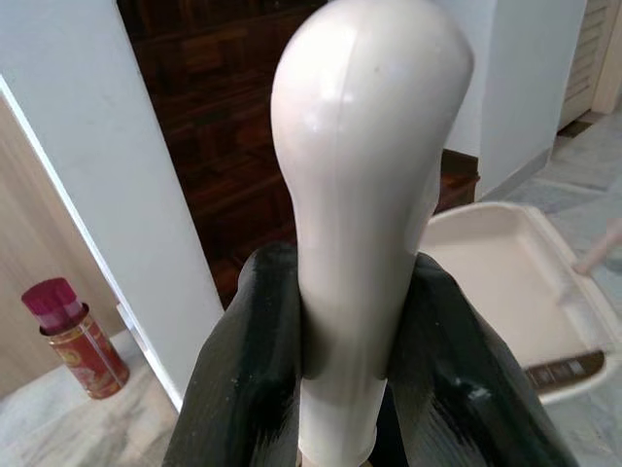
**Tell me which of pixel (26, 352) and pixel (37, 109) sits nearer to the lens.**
pixel (37, 109)

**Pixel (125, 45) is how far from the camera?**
51.1 centimetres

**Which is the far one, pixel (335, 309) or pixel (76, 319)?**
pixel (76, 319)

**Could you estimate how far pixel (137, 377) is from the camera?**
102.3 centimetres

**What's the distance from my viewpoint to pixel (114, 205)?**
57.9 centimetres

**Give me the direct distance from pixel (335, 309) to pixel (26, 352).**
125.1 centimetres

